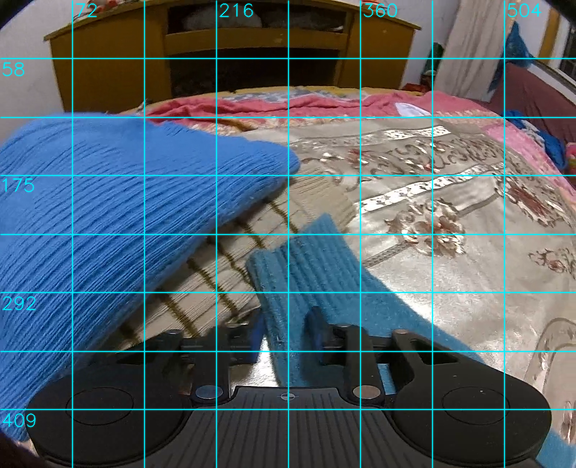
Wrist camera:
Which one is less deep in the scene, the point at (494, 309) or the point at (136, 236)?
The point at (136, 236).
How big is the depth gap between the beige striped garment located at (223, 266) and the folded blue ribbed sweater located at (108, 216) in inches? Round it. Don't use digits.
Two inches.
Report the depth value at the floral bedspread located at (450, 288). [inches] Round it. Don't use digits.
Eight inches.
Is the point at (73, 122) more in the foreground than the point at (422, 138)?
Yes.
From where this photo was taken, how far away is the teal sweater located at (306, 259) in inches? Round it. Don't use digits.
Six inches.
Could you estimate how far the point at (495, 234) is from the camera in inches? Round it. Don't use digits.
Ten inches.
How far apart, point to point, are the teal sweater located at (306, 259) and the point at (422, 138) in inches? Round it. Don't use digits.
Fourteen inches.
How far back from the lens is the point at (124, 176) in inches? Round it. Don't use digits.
Four inches.
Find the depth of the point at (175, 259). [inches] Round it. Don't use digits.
Four inches.
